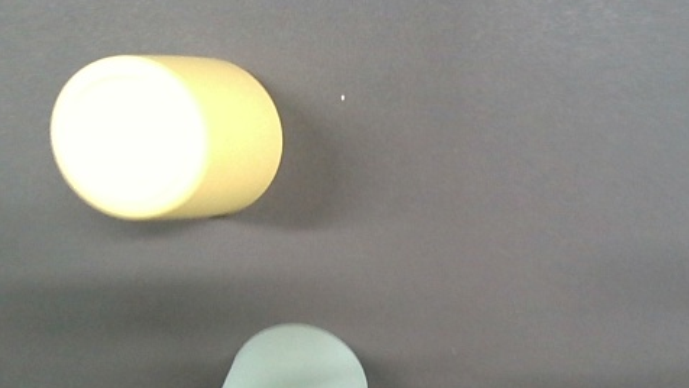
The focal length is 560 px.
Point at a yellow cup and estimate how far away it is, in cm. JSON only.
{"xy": [158, 136], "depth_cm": 19.2}
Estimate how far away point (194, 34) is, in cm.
26.6
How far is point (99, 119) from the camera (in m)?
0.191
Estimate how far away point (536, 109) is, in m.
0.271
